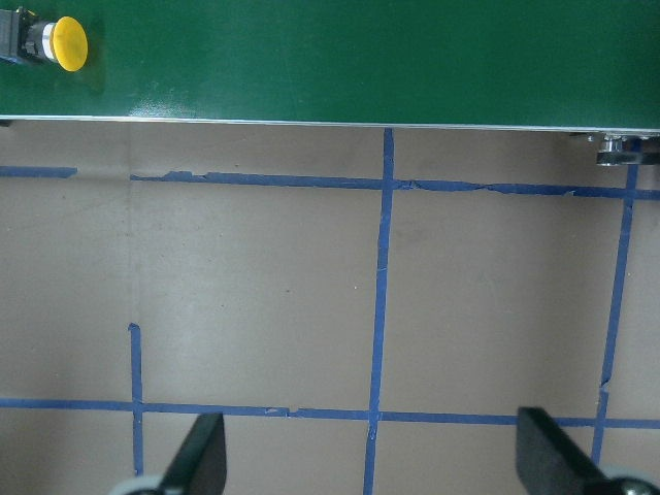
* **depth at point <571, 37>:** 380 millimeters.
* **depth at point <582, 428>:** 502 millimeters.
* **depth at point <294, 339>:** 487 millimeters.
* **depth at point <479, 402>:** 497 millimeters.
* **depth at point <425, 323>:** 485 millimeters.
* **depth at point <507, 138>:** 459 millimeters.
